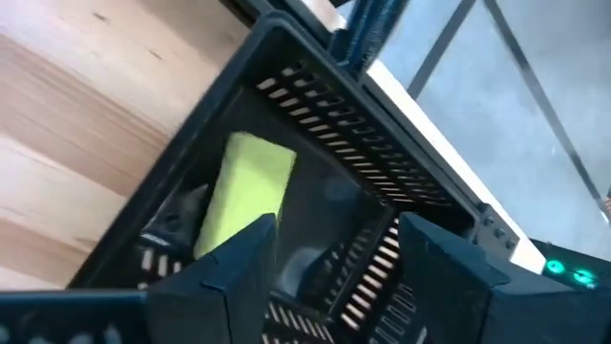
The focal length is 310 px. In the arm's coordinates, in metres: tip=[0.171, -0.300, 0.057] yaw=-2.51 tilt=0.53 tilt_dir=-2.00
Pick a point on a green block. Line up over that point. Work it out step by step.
Green block: pixel (246, 192)
Spot straight below the gripper: (286, 199)
Error right in the picture ≈ -0.021 m
Error up in the picture ≈ 0.005 m
Picture right, in the arm's axes = (cos(yaw), sin(yaw)) = (cos(-2.51), sin(-2.51)) = (-0.807, -0.590)
Picture up, in the arm's axes = (-sin(yaw), cos(yaw)) = (0.590, -0.807)
Move = error right × picture right + error up × picture up = -0.021 × (-0.807, -0.590) + 0.005 × (0.590, -0.807) = (0.020, 0.008) m
Target = tip + move = (0.171, -0.300) + (0.020, 0.008) = (0.191, -0.292) m
Length of the move = √(0.020² + 0.008²) = 0.022 m
Lined up before moving (within 0.02 m)? 0.022 ≥ 0.02, so no
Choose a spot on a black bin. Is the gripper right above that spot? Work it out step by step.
Black bin: pixel (325, 125)
Spot straight below the gripper: (286, 199)
Error right in the picture ≈ 0.018 m
Error up in the picture ≈ 0.036 m
Picture right, in the arm's axes = (cos(yaw), sin(yaw)) = (cos(-2.51), sin(-2.51)) = (-0.807, -0.590)
Picture up, in the arm's axes = (-sin(yaw), cos(yaw)) = (0.590, -0.807)
Move = error right × picture right + error up × picture up = 0.018 × (-0.807, -0.590) + 0.036 × (0.590, -0.807) = (0.007, -0.040) m
Target = tip + move = (0.171, -0.300) + (0.007, -0.040) = (0.178, -0.340) m
Length of the move = √(0.007² + (-0.040)²) = 0.041 m
Lined up (within 0.02 m)? 0.041 ≥ 0.02, so no
